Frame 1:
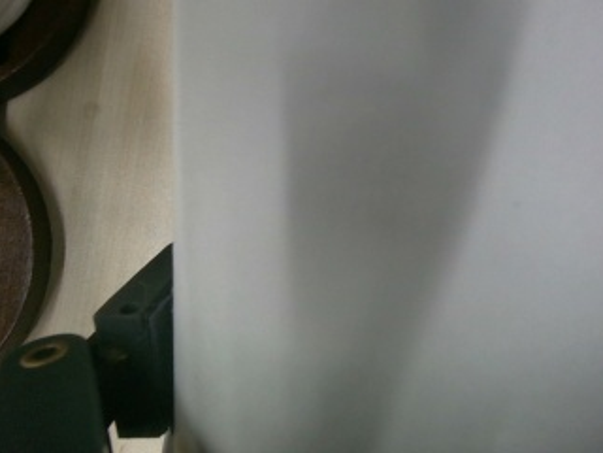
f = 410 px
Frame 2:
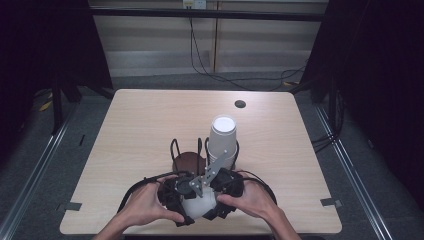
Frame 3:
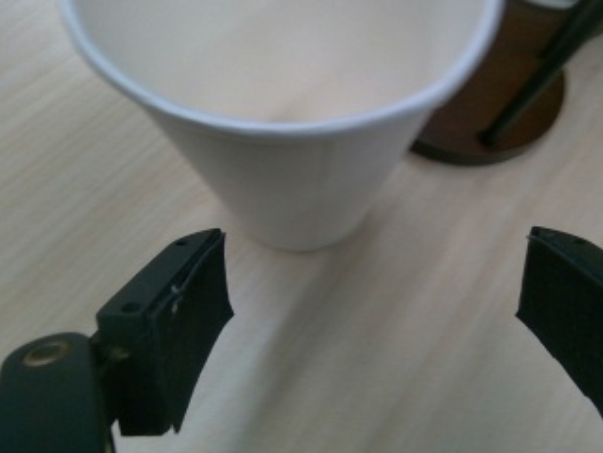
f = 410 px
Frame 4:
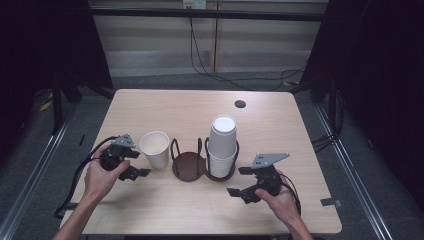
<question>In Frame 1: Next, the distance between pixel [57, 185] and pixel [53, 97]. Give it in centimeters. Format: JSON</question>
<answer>{"value_cm": 3.2}</answer>
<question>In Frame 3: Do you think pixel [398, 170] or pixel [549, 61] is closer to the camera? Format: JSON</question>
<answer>{"value": "pixel [549, 61]"}</answer>
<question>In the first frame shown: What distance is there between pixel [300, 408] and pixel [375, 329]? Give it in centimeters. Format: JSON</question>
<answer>{"value_cm": 1.7}</answer>
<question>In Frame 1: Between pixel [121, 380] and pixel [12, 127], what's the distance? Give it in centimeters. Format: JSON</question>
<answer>{"value_cm": 12.3}</answer>
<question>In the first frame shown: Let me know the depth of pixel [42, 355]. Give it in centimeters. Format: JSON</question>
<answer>{"value_cm": 7.0}</answer>
